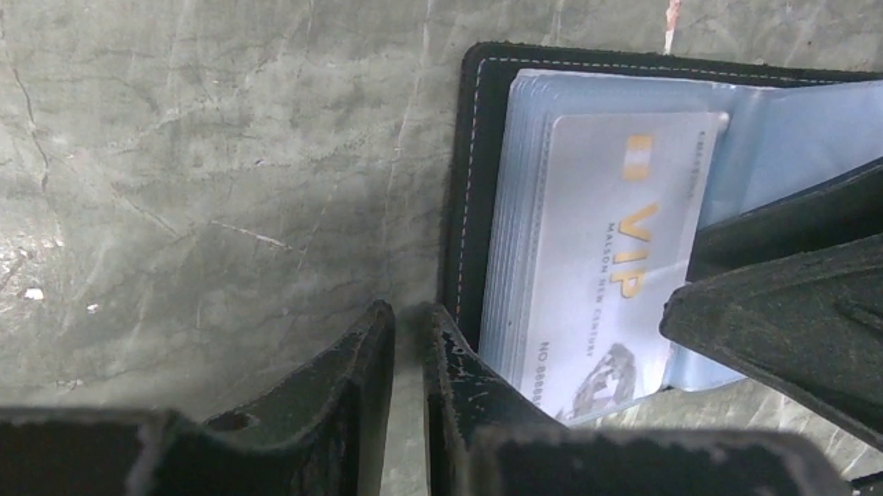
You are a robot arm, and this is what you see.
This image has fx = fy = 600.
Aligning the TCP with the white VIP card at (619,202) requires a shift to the right.
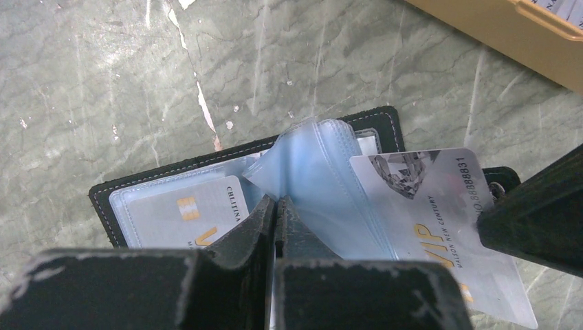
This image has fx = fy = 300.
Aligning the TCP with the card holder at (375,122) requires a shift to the right.
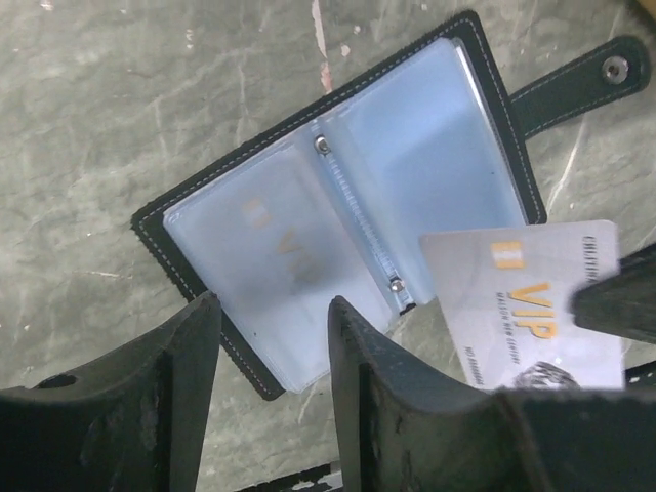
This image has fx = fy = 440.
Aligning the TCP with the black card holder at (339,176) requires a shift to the right.
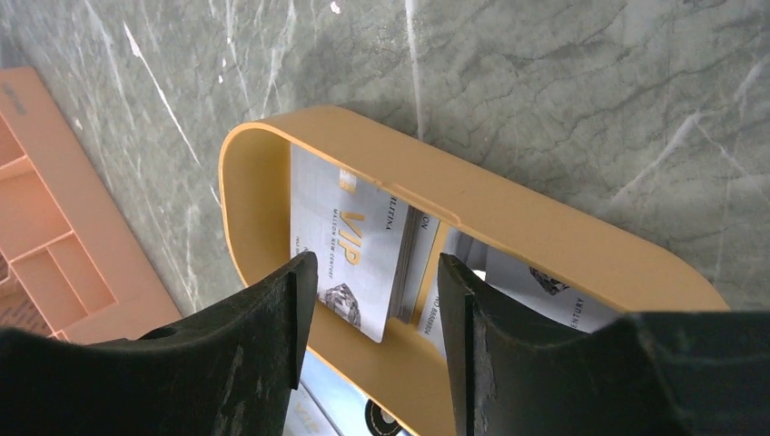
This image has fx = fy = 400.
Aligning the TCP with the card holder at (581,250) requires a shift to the right.
